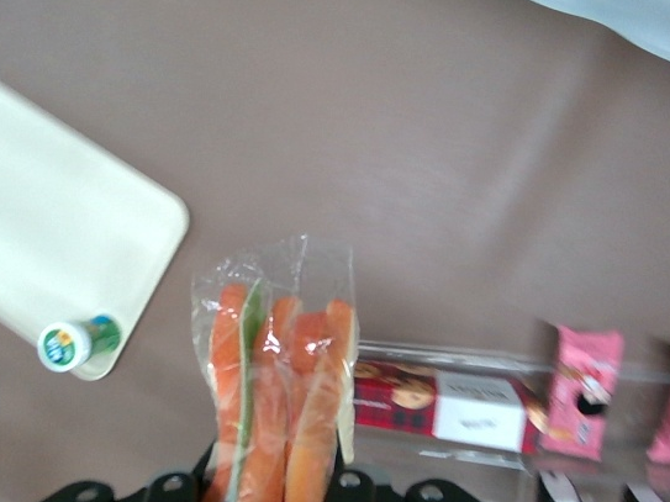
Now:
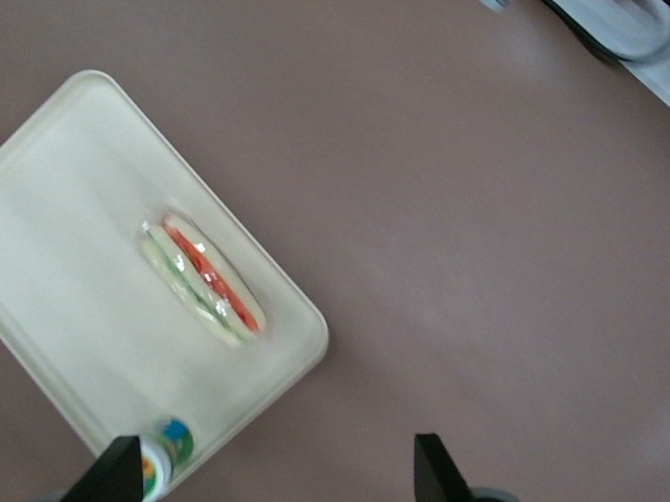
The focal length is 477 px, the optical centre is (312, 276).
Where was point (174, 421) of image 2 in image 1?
[100, 316]
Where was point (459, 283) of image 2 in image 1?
[270, 136]
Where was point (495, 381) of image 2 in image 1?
[321, 204]
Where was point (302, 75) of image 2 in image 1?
[108, 19]
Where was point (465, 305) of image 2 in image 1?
[280, 152]
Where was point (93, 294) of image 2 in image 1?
[18, 241]
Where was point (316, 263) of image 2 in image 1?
[163, 160]
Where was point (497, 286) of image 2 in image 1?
[300, 128]
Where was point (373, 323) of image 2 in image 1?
[217, 191]
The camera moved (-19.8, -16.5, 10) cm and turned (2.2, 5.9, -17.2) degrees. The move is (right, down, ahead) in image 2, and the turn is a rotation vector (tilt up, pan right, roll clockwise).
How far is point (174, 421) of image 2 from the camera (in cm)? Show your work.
In image 1: (100, 316)
Lens distortion: small
Without the rotation = (100, 316) rotated by (-2.2, -5.9, 17.2) degrees = (33, 261)
Shift in y = 261 − 421 = -160 px
Pixels from centre = 261 − 276 = -15 px
Depth = (focal length × move down − pixels from centre × move ahead) ÷ shift = (477 × (-16.5) − (-15) × 10) ÷ (-160) = (-7870.5 − (-150)) ÷ (-160) = -7720.5 ÷ (-160) = 48.3 cm
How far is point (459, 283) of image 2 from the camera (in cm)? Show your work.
In image 1: (270, 136)
Lens distortion: small
Without the rotation = (270, 136) rotated by (-2.2, -5.9, 17.2) degrees = (262, 141)
Shift in x = 262 − 459 = -197 px
Pixels from centre = 262 − 312 = -50 px
Depth = (focal length × move right − pixels from centre × move ahead) ÷ shift = (477 × (-19.8) − (-50) × 10) ÷ (-197) = (-9444.6 − (-500)) ÷ (-197) = -8944.6 ÷ (-197) = 45.4 cm
